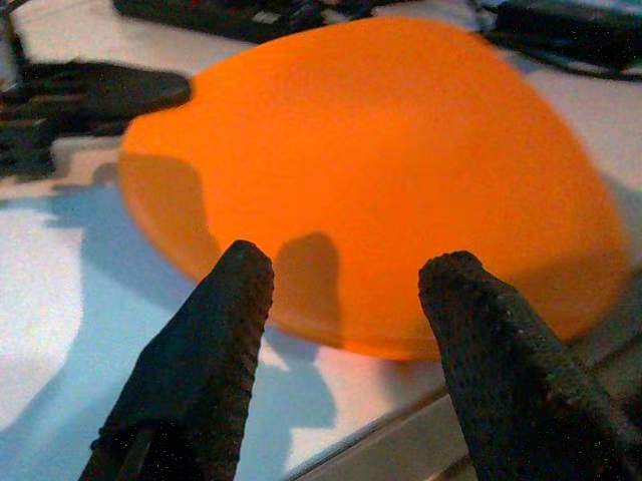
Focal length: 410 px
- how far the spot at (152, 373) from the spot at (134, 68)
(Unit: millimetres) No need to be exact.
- Approximately 205 millimeters
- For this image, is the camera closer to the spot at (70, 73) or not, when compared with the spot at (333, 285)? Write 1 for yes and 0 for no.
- 0
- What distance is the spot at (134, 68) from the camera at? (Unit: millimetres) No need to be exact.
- Approximately 216 millimeters
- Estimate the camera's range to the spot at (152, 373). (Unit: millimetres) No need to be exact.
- Approximately 61 millimeters
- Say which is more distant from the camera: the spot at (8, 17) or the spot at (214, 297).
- The spot at (8, 17)
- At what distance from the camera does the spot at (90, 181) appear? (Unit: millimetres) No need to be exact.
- Approximately 241 millimeters
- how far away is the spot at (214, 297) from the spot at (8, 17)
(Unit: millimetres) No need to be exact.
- Approximately 195 millimeters
